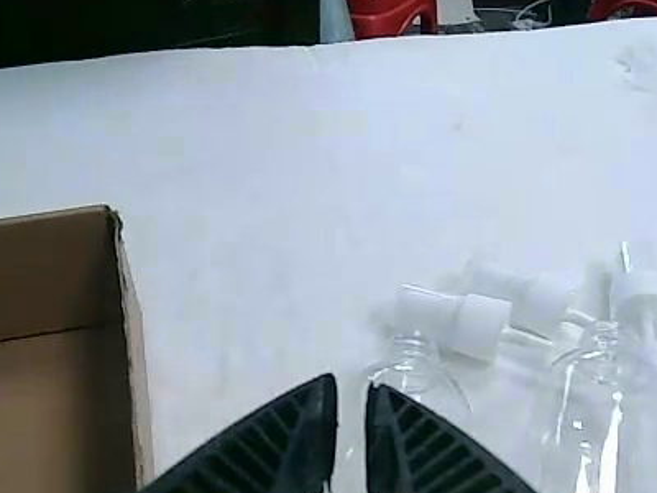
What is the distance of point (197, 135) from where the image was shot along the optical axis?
401 mm

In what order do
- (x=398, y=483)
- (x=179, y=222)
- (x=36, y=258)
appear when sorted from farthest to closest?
(x=179, y=222)
(x=36, y=258)
(x=398, y=483)

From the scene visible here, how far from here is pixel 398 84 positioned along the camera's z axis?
17.34 inches

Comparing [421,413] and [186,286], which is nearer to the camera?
[421,413]

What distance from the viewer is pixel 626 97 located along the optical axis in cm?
42.7

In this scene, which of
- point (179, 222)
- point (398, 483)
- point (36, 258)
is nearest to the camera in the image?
point (398, 483)

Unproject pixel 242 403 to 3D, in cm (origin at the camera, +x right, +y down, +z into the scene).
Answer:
(-3.1, 5.7, 26.8)

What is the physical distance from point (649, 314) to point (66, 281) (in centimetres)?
22.6

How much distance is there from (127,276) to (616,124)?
0.29 metres

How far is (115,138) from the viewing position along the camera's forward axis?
0.40 meters

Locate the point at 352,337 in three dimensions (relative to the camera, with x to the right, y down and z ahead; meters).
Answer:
(0.009, 0.036, 0.291)

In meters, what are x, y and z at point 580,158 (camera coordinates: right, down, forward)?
(0.132, -0.046, 0.382)

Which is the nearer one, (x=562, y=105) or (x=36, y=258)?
(x=36, y=258)

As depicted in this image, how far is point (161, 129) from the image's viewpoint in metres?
0.41

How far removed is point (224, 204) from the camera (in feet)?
1.17

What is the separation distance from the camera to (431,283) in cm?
31.3

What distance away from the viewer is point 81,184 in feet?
1.22

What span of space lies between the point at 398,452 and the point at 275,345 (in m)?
0.18

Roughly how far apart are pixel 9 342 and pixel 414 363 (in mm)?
153

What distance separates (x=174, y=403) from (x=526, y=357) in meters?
0.13

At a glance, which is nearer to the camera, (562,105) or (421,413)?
(421,413)

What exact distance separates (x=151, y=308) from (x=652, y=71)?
0.33m

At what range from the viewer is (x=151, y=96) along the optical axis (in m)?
0.43
